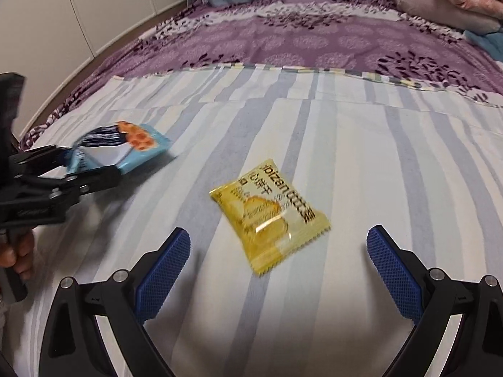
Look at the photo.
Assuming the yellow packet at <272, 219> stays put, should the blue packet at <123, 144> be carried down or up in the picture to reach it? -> Down
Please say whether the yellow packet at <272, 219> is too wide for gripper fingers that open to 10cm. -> No
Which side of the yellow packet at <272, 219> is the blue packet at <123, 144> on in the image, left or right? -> Left
